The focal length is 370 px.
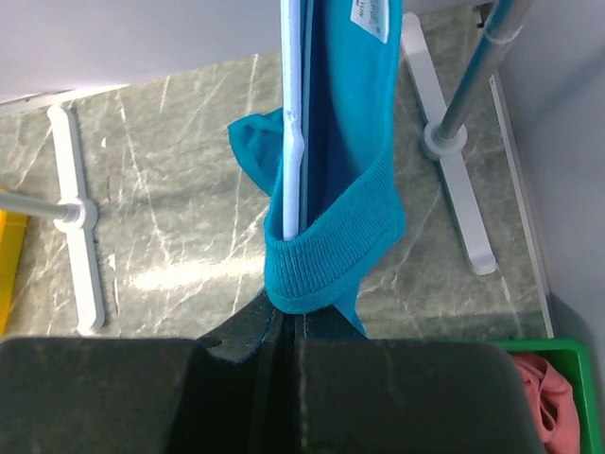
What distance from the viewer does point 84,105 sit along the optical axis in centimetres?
61.9

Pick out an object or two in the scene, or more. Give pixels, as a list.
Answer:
- thin light blue hanger (291,114)

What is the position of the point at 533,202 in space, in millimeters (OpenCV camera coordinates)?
(304, -30, 501)

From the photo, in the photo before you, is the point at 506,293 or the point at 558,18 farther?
the point at 506,293

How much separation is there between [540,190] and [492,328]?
0.639 ft

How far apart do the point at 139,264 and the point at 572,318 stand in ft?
1.968

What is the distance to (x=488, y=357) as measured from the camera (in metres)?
0.033

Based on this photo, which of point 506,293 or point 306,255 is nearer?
point 306,255

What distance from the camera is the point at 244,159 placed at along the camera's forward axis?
55.7 cm

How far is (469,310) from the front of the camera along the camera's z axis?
0.489 metres

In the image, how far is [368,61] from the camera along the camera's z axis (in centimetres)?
13.5

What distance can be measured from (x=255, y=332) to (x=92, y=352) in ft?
0.158

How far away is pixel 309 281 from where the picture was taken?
0.306ft

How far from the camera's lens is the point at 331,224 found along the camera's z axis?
96mm

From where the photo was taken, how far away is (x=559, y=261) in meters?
0.468

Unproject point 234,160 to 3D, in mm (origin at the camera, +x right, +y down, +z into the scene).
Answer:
(-114, -99, 565)

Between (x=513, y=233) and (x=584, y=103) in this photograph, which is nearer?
(x=584, y=103)

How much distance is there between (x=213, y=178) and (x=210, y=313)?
20.3 cm
